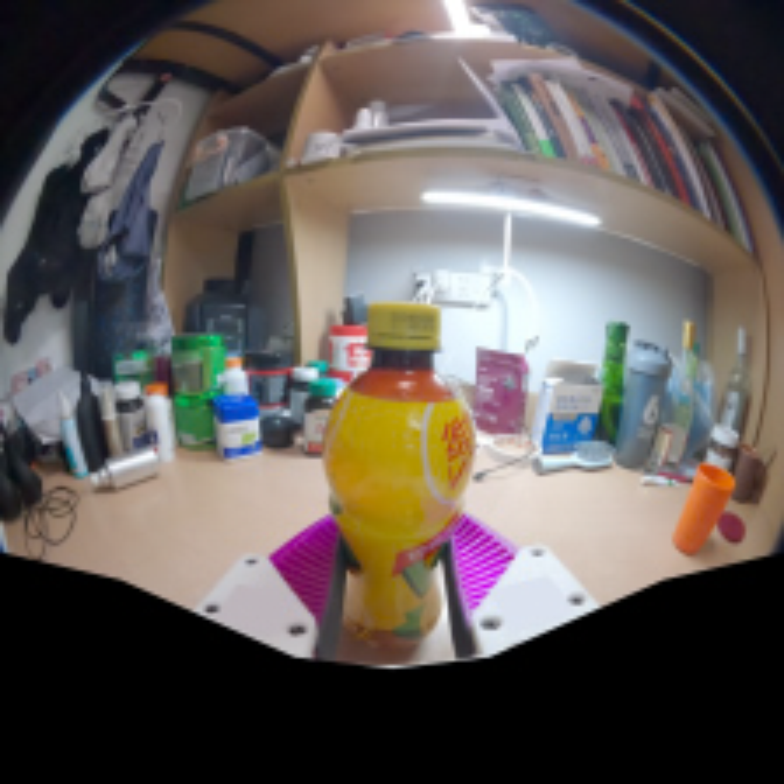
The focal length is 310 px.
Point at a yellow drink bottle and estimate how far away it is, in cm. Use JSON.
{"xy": [397, 442], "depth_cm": 8.5}
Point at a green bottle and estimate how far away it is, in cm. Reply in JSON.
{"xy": [614, 365], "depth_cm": 46.2}
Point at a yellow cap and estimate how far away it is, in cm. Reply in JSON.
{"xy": [390, 323], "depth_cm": 9.2}
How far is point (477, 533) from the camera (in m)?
0.109
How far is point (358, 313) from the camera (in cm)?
59.0
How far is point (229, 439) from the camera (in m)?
0.381
